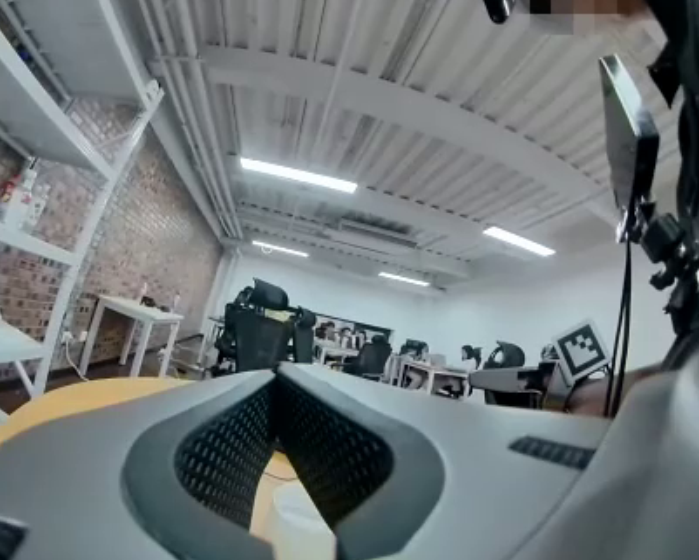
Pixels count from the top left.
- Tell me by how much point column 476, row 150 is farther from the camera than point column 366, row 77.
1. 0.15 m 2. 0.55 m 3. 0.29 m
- 3
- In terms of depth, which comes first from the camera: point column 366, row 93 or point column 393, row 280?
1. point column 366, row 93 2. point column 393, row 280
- 1
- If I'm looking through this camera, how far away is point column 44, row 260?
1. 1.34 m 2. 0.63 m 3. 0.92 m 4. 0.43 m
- 3
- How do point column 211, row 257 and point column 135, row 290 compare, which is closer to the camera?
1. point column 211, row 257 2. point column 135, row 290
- 2
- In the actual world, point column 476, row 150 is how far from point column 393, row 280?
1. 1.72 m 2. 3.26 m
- 2
